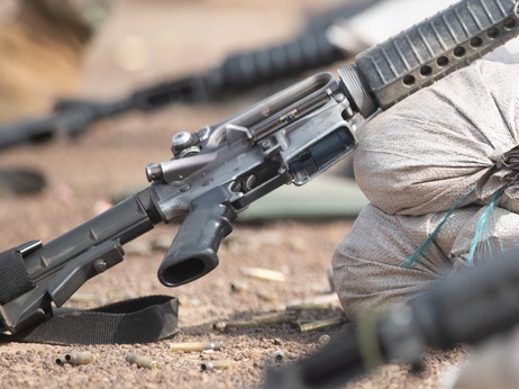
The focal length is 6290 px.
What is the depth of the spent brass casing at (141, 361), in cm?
592.9
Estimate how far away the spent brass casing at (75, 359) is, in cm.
593.6
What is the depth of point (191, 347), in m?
5.977
